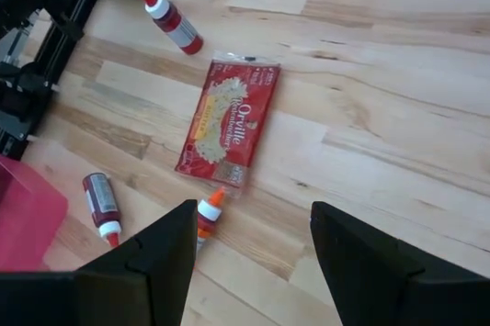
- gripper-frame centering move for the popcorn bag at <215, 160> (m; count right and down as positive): [-0.03, 0.07]
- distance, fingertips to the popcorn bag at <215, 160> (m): 0.27
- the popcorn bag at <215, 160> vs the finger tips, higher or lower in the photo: higher
